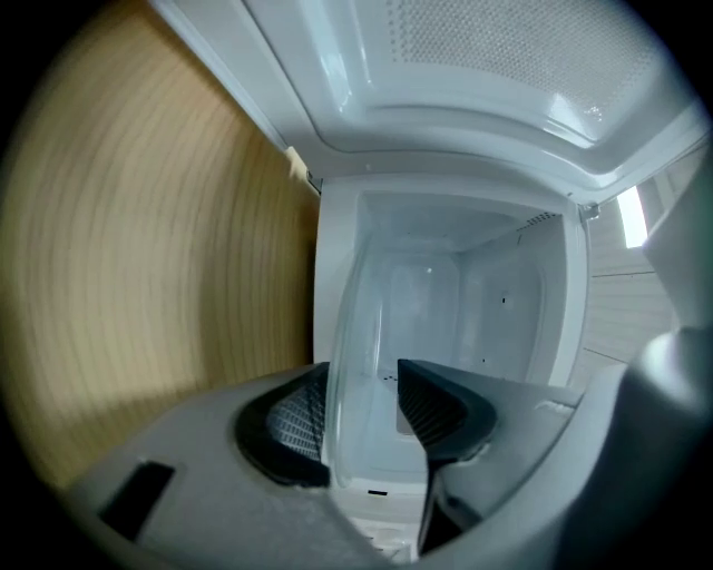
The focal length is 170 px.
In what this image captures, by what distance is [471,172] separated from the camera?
0.08 metres

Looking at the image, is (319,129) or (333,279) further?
(333,279)

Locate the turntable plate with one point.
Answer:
[359, 345]

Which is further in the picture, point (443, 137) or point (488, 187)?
point (488, 187)

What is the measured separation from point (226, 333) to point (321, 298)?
0.203 feet

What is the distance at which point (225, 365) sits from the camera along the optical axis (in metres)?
0.06

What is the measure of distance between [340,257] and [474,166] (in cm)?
10.0

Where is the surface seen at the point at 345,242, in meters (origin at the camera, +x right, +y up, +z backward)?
(-0.010, 0.027, -0.111)

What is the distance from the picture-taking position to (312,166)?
0.292 feet

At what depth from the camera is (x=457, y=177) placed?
0.282 ft

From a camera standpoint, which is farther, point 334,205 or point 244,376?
point 334,205

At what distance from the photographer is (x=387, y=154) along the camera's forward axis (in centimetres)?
7.8

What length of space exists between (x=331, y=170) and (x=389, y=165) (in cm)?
3.6

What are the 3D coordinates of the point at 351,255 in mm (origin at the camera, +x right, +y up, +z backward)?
(-6, 18, -111)

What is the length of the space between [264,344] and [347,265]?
0.07 meters

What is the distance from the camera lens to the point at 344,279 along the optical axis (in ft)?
0.37

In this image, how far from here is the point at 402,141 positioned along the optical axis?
0.07m

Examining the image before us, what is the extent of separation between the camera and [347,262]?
11.1 centimetres
